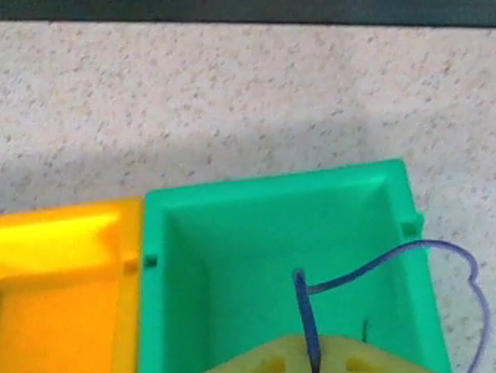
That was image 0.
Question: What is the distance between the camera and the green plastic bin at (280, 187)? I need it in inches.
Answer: 10.2 inches

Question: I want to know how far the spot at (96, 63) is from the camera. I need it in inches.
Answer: 16.7 inches

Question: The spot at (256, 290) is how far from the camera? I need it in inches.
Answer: 12.3 inches

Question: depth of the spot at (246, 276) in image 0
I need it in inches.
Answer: 12.4 inches

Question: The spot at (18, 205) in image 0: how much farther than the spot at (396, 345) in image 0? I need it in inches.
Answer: 3.6 inches

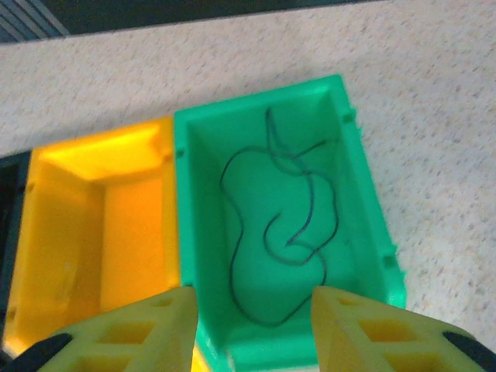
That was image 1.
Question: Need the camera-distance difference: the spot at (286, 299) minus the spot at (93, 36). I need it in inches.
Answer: -6.0 inches

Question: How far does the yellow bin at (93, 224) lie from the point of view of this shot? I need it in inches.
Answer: 10.8 inches

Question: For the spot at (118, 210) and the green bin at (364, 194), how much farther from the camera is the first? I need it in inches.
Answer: 4.6 inches

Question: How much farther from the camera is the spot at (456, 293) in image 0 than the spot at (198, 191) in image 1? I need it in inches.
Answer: 3.5 inches

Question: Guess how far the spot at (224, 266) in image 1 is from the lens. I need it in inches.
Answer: 9.3 inches

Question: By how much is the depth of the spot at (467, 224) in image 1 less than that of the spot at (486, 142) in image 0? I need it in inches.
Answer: 4.3 inches

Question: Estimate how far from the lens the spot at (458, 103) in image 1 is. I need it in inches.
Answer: 10.1 inches

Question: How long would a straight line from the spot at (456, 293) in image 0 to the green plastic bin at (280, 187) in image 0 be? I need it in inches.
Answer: 4.7 inches

